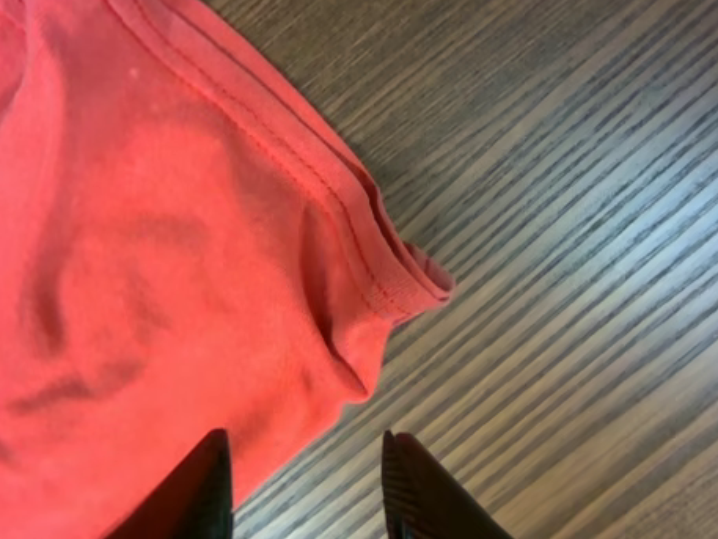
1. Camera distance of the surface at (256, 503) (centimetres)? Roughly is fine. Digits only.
18
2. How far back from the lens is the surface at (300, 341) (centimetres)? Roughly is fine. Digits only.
17
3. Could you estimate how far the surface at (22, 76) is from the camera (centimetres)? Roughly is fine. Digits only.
14
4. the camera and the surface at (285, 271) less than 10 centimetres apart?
No
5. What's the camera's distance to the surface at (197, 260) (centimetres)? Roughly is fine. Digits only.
16
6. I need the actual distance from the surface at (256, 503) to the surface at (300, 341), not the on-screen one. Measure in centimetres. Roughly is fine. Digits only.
6
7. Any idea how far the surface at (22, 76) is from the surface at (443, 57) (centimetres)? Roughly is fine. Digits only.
13
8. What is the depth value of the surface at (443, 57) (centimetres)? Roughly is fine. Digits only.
16
